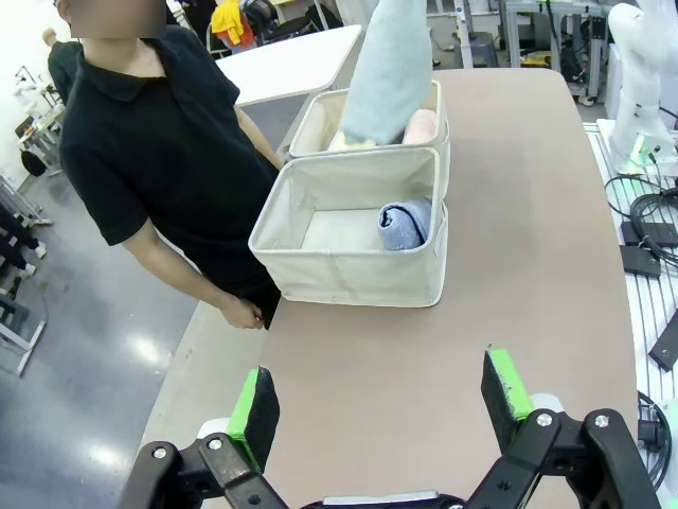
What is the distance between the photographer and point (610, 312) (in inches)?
18.96

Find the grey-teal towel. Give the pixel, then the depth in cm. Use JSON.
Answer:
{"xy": [390, 69], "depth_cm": 44.4}

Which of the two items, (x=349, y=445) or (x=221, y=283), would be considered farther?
(x=221, y=283)

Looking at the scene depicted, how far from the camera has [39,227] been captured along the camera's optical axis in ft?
10.981

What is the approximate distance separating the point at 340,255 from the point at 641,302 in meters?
0.618

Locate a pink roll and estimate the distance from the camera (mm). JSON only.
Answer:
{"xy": [422, 126], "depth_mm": 736}

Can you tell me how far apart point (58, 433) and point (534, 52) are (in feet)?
13.035

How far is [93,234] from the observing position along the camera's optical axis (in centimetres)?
279.4

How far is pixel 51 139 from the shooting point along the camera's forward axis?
3.656m

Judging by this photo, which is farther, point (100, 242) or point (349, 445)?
point (100, 242)

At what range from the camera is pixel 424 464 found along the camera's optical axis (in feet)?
1.473

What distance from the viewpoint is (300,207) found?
28.59 inches

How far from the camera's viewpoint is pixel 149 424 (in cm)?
158.8

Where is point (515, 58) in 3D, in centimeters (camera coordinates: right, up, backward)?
(109.2, 122.4, -195.7)

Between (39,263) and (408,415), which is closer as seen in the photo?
(408,415)

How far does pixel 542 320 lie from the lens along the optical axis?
1.684 feet

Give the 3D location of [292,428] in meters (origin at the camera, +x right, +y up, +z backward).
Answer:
(-0.065, -0.251, -0.530)

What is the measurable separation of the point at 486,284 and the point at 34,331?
3.157 m

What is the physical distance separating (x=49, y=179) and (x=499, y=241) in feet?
18.337
